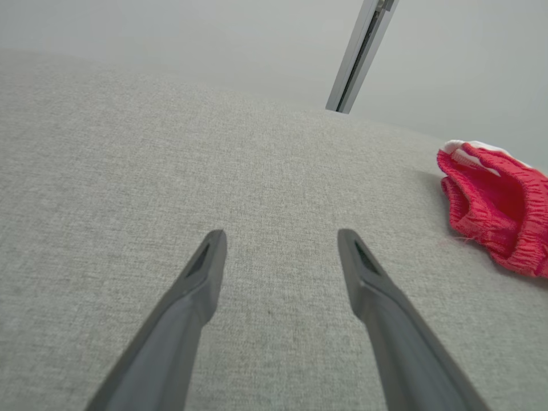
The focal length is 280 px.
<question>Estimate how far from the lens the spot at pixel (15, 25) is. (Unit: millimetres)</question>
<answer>Looks like 616 millimetres.</answer>
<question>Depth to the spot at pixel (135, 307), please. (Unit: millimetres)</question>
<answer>About 127 millimetres.</answer>
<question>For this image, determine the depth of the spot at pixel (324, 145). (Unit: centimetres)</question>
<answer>Estimated at 28.1 centimetres.</answer>
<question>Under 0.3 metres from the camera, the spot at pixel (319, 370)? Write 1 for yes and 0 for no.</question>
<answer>1</answer>
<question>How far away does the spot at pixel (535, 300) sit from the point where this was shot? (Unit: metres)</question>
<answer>The spot at pixel (535, 300) sits about 0.180 metres away.</answer>
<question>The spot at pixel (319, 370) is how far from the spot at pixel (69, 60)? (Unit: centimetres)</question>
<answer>The distance is about 39.0 centimetres.</answer>
